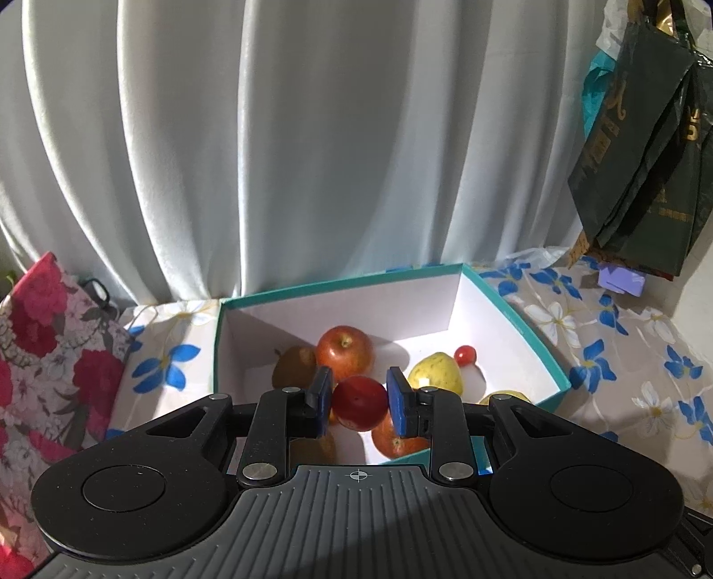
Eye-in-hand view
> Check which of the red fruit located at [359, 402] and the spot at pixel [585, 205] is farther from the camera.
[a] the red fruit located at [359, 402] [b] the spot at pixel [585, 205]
b
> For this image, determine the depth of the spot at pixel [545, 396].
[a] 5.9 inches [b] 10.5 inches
b
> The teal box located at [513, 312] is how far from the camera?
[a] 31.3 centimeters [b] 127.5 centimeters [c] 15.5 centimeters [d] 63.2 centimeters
a
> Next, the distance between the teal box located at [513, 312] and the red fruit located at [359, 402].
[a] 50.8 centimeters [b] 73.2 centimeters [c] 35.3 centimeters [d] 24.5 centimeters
d
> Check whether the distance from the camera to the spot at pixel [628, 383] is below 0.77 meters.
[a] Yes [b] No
a
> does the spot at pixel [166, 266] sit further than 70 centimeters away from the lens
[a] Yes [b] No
b
